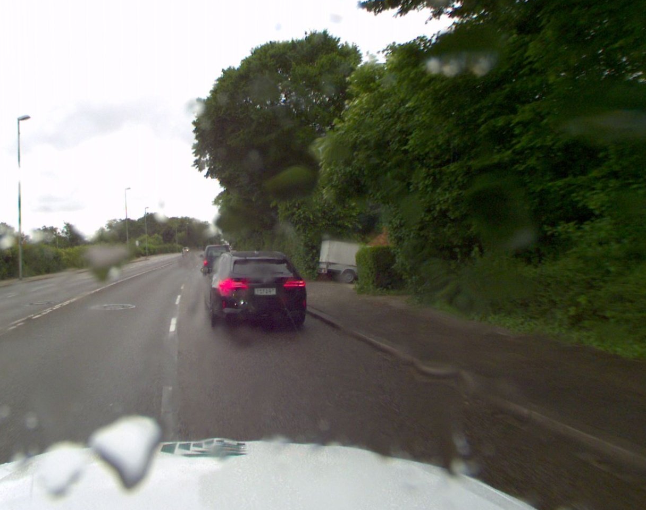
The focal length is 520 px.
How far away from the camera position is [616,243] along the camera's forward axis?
7.40 m

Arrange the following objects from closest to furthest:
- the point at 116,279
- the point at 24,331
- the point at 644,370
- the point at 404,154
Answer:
the point at 644,370
the point at 24,331
the point at 404,154
the point at 116,279

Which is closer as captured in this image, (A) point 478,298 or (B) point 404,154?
(A) point 478,298

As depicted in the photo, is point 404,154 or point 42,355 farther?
point 404,154

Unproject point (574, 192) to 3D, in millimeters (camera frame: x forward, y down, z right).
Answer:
(8705, -919, 3508)

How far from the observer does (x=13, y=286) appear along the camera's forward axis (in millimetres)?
23806

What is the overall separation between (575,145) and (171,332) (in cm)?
718

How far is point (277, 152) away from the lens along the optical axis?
26829mm

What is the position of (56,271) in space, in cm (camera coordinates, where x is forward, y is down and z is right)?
(3944, 142, -2228)

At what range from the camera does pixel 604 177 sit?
874cm

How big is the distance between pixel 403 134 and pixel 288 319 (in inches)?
185

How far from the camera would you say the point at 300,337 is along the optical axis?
30.7 ft

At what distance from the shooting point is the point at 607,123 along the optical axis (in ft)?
25.6

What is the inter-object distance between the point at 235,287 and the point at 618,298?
17.5 ft

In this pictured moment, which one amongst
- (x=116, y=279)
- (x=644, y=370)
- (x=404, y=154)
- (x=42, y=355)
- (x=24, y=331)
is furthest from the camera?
(x=116, y=279)

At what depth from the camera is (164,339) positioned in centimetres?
856

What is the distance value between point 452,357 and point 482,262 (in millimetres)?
3074

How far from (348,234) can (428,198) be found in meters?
12.4

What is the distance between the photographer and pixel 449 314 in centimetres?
1051

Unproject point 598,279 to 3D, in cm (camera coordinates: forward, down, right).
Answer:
(764, 30, 333)

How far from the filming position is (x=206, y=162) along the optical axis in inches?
1278

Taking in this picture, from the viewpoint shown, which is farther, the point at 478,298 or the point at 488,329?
the point at 478,298

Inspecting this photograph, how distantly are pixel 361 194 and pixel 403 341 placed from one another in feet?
23.3
